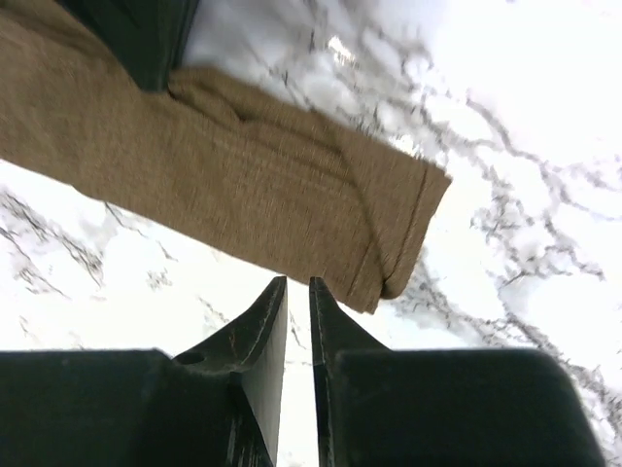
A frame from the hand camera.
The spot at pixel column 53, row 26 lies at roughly 19.0 cm from the camera.
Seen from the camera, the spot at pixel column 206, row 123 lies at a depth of 19.6 cm.
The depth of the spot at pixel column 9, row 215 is 22.7 cm.
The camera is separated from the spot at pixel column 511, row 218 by 20.1 cm.
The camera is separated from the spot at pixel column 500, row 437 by 2.9 cm.
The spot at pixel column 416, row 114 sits 18.9 cm from the camera.
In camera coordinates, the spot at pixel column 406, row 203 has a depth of 20.0 cm.
